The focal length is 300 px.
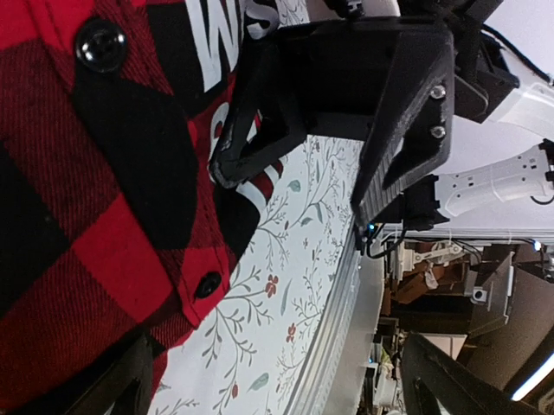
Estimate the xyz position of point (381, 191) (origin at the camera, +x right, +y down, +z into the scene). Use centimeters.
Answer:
(3.9, -0.4, 10.4)

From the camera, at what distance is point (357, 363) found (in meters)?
0.544

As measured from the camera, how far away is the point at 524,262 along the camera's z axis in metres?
0.622

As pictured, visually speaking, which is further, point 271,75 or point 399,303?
point 399,303

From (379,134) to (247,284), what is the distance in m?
0.119

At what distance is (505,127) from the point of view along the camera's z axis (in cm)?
51.4

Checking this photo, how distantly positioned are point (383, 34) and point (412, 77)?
3.4 centimetres

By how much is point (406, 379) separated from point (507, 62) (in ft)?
0.874

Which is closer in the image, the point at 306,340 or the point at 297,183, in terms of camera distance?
the point at 297,183

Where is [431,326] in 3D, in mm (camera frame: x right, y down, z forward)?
(2371, 1857, 3772)

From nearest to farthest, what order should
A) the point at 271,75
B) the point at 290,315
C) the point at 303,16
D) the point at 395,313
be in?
the point at 271,75 < the point at 290,315 < the point at 303,16 < the point at 395,313

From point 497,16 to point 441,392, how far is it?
0.680 m

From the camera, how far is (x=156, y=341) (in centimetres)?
9.4

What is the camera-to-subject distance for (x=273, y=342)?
206mm

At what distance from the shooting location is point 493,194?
0.352m

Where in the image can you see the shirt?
[87, 172]

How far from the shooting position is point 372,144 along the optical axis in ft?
0.316

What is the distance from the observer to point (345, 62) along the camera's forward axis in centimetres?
13.3
